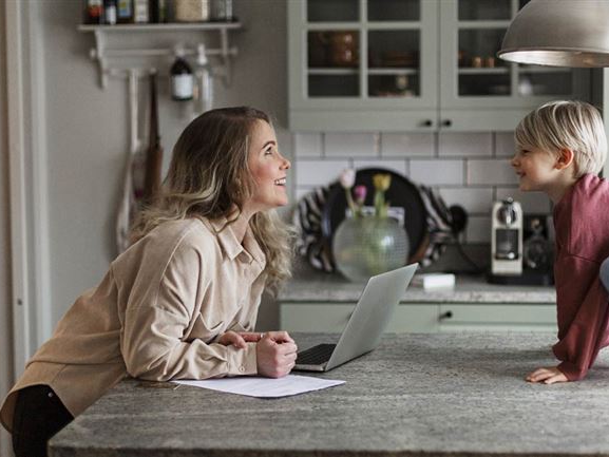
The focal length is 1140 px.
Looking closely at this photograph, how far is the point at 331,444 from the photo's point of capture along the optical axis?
1.51 metres

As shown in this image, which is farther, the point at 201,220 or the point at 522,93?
the point at 522,93

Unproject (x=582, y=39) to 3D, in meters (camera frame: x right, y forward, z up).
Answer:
(0.48, 2.02, 0.33)

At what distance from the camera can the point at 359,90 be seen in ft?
12.6

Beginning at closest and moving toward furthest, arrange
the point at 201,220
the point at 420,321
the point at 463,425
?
the point at 463,425, the point at 201,220, the point at 420,321

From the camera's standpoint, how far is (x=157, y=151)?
162 inches

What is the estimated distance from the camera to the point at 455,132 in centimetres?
421

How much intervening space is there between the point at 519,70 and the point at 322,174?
82 cm

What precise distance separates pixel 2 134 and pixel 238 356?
2318mm

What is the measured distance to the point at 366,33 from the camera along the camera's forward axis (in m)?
3.83

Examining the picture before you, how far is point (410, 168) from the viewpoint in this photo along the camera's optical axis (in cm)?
424

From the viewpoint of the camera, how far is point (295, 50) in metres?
3.81

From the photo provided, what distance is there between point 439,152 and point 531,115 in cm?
215

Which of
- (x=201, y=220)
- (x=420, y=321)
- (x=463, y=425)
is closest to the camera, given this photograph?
(x=463, y=425)

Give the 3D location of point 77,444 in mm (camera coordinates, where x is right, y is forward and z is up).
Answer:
(-305, 1519, -292)

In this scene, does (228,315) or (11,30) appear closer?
(228,315)

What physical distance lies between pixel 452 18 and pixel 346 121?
48 cm

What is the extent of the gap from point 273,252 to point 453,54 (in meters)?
1.72

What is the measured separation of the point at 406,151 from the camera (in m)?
4.23

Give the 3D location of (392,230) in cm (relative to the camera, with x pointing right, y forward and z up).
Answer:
(30, 391, -1)

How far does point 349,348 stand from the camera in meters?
2.09

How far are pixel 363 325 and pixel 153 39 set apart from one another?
7.66 ft

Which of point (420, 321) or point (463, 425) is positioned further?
point (420, 321)
